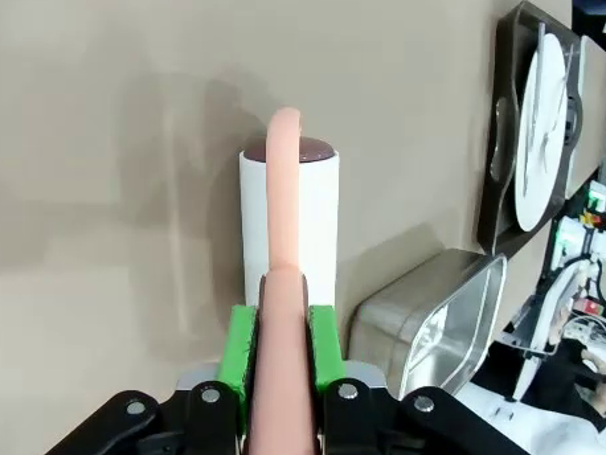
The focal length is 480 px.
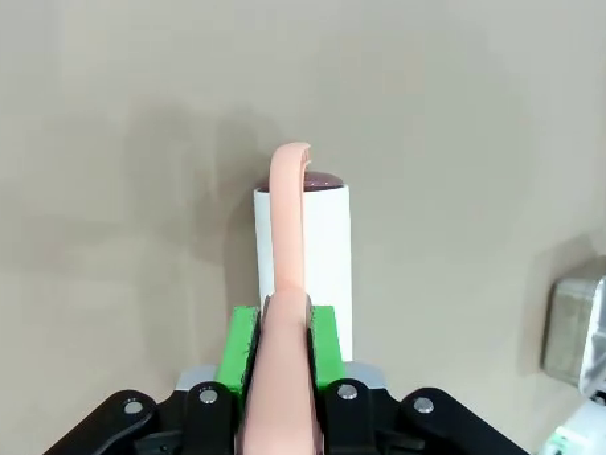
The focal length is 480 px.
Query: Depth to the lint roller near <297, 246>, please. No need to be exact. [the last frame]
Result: around 17 cm
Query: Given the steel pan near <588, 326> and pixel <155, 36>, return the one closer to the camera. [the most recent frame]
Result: pixel <155, 36>
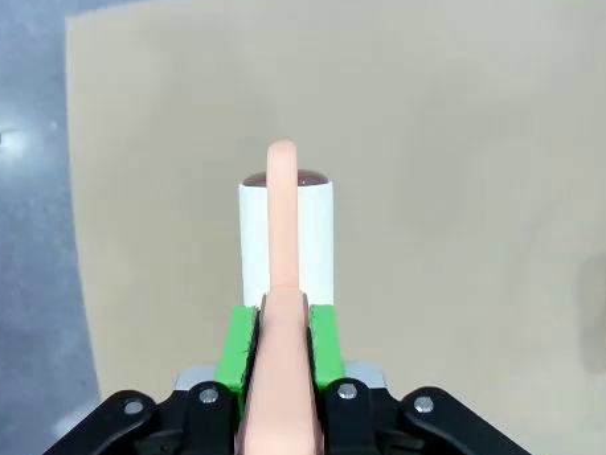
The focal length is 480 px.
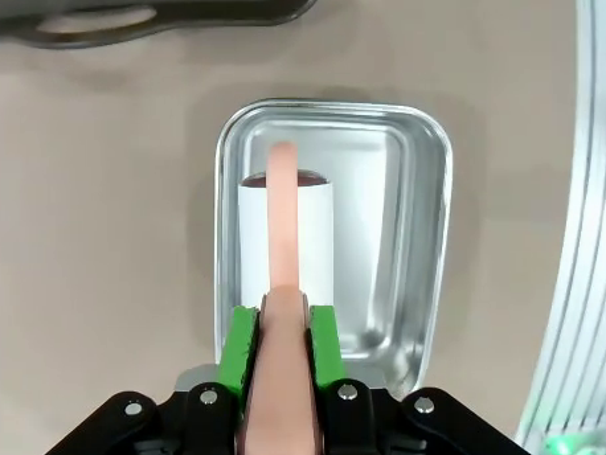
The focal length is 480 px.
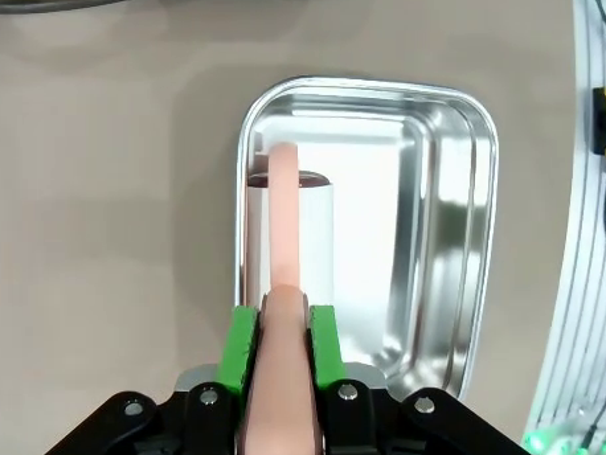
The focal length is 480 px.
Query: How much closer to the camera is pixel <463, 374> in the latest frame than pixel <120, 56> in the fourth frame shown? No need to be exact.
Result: 4 cm
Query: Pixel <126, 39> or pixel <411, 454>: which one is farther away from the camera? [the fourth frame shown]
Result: pixel <126, 39>
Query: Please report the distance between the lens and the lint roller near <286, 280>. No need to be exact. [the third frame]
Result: around 18 cm
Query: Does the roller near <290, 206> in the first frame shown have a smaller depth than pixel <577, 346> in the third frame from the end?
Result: yes
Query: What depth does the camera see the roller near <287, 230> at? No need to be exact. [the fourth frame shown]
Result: around 17 cm
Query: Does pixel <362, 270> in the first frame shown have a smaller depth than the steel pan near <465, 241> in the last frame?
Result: no
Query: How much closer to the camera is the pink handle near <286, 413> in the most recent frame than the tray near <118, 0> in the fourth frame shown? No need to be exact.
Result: 17 cm
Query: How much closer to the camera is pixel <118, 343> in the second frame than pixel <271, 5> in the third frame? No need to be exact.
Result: 23 cm
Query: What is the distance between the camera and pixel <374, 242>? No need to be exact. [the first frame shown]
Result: around 33 cm
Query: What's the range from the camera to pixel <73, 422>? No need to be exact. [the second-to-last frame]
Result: around 35 cm
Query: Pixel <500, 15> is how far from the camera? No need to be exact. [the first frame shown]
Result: around 43 cm
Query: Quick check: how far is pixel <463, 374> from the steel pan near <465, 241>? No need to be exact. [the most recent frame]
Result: around 7 cm
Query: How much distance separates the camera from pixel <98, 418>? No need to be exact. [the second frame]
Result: around 10 cm
